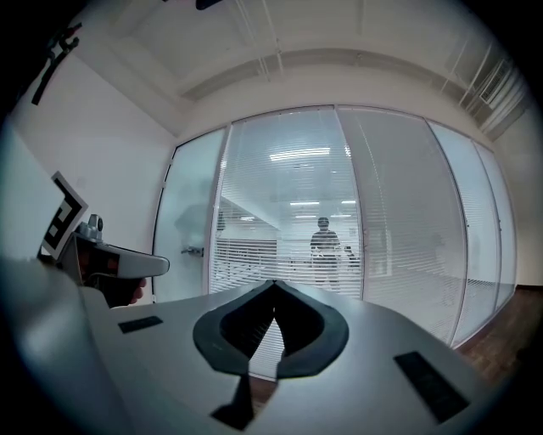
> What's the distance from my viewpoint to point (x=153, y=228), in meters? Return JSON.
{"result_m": 1.080}
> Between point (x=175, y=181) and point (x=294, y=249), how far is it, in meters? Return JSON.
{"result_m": 1.327}
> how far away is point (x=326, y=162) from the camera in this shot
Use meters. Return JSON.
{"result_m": 0.758}
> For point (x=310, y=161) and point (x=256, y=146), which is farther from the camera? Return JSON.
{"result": "point (x=256, y=146)"}
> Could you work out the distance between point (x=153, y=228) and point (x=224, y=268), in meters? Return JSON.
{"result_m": 1.017}
